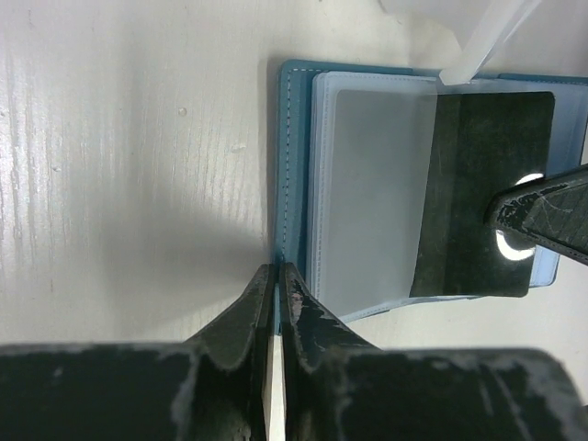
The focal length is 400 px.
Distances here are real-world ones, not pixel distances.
A straight line from the point at [239, 169] to the point at [55, 60] would be 6.1 cm long.
Measured from the camera, the point at [239, 169] is 13.6 cm away.
The point at [107, 267] lies at a distance from the point at [157, 124] of about 4.8 cm.
Looking through the camera, the point at [55, 60] is about 10.5 cm away.
The point at [252, 118] has a depth from the camera of 13.3 cm.
